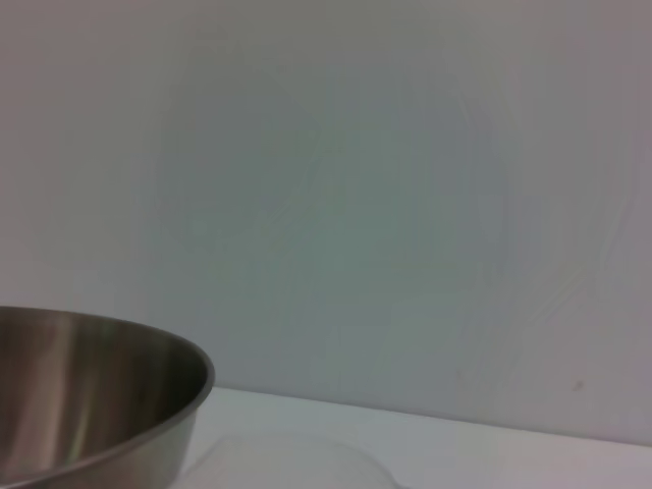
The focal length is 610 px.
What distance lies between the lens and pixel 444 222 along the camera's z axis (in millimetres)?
465

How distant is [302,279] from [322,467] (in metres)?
0.15

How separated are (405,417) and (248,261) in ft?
0.58

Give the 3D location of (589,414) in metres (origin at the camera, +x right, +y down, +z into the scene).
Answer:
(0.196, 0.129, 0.476)

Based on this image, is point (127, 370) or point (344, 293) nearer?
point (127, 370)

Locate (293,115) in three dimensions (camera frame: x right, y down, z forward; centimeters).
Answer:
(-3.0, -9.9, 46.7)

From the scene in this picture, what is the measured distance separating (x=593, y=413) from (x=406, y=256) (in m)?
0.19

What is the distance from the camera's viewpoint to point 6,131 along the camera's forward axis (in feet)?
1.66

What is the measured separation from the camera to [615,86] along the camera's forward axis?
428 millimetres

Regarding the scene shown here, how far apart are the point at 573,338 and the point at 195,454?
0.28 m

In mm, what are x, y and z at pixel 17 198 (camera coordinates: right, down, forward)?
(-261, -40, 517)

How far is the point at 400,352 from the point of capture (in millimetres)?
491

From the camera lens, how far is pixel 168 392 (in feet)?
0.94

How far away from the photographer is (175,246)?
1.654 ft

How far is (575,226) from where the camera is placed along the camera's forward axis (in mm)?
451

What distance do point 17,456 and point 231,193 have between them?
9.73 inches

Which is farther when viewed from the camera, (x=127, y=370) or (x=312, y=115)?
(x=312, y=115)

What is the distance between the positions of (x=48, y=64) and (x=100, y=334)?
10.96 inches

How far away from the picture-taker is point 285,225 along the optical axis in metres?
0.48

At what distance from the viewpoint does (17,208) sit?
1.703 ft
